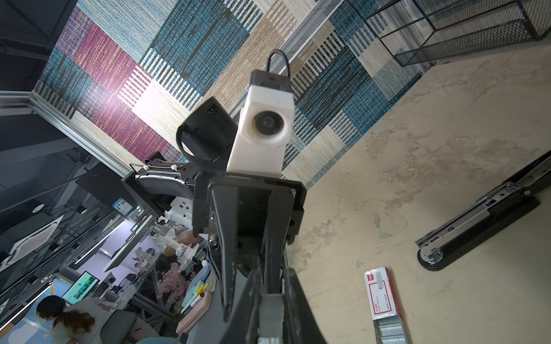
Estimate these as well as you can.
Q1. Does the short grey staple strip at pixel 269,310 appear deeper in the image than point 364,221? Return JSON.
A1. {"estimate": false}

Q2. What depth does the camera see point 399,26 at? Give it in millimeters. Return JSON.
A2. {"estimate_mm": 629}

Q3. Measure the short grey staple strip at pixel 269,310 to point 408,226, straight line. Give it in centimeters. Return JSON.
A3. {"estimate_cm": 36.3}

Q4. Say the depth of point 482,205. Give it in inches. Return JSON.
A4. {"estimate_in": 10.2}

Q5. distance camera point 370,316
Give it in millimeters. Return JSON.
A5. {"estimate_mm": 304}

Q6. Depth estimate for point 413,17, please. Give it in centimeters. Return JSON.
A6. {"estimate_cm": 58.7}

